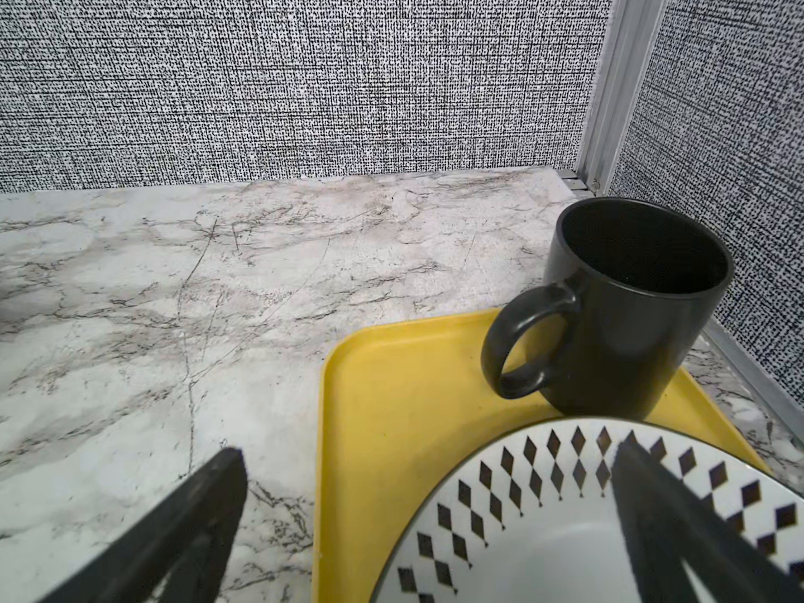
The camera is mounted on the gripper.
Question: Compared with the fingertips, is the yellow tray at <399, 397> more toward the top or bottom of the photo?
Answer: Top

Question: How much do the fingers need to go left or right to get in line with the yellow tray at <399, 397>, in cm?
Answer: 1.9cm left

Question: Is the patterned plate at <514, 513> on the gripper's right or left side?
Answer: Right

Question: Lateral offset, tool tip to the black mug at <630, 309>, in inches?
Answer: 3.5in right

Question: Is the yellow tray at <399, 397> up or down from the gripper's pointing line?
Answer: Down

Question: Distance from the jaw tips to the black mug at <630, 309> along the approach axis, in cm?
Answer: 7.9cm

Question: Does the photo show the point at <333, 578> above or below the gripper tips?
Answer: Below

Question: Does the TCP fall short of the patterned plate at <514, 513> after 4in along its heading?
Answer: Nope

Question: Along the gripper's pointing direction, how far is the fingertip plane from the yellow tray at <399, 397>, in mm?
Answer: 105mm

